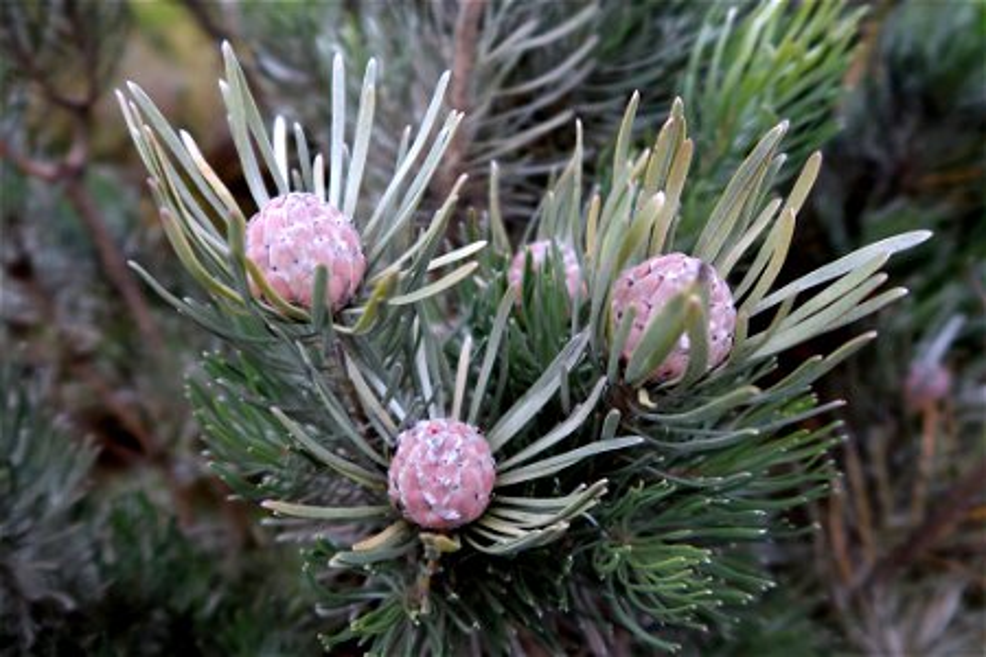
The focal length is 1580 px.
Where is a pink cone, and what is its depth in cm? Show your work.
Pixel: (658, 294)
Opposite edges: (623, 272), (728, 349)
Span in pixels = √((728 - 623)² + (349 - 272)²) = 130 px
Actual span ≈ 2.1 cm
Distance from the camera = focal length · actual span / span in pixels = 1580 · 2.1 / 130 = 25.5 cm
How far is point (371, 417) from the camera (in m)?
0.28
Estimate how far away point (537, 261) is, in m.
0.29
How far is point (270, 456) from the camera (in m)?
0.29
